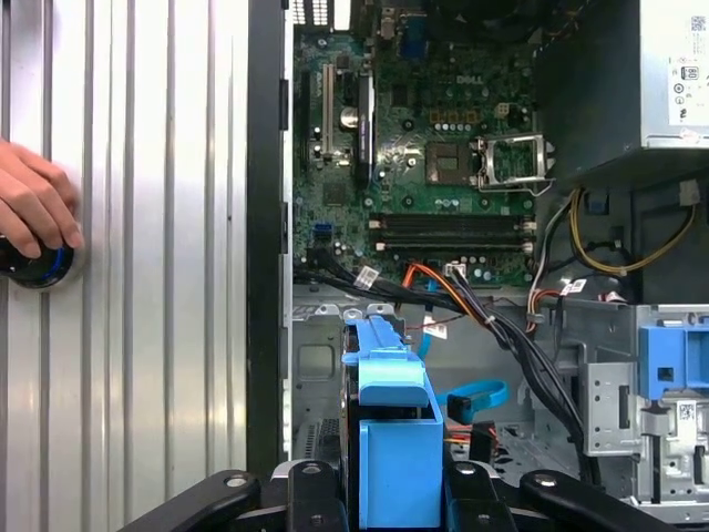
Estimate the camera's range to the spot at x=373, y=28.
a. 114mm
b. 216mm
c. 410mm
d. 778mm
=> c. 410mm
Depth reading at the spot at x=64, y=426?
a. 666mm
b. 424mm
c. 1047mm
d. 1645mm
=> b. 424mm
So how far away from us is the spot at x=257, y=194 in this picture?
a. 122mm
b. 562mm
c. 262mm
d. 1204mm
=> c. 262mm
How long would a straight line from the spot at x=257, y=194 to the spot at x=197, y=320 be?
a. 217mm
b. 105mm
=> a. 217mm
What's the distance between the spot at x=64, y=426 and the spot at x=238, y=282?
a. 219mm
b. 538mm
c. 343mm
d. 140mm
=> a. 219mm
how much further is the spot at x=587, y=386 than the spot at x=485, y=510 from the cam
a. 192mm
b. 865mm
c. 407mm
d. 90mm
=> a. 192mm
